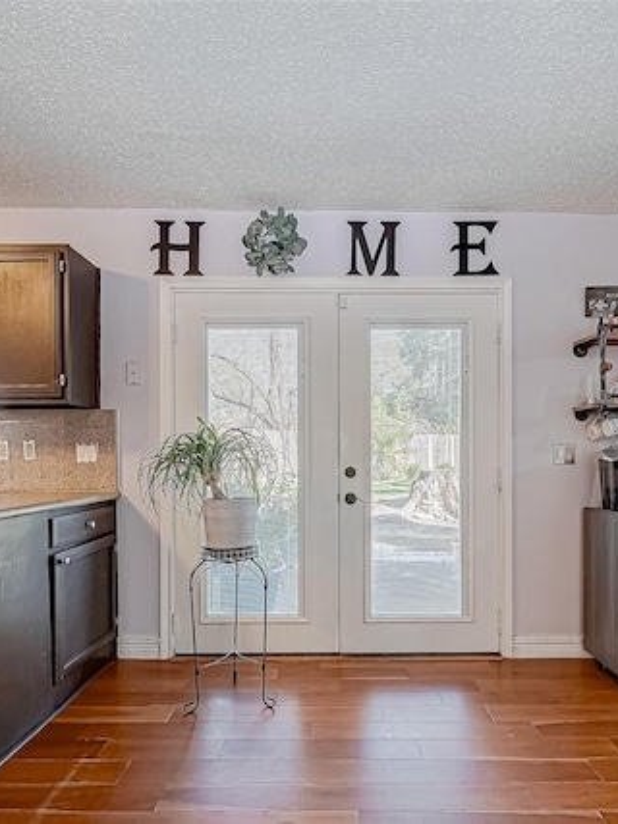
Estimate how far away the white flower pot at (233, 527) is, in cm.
280.1
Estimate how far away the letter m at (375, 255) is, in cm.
337.1
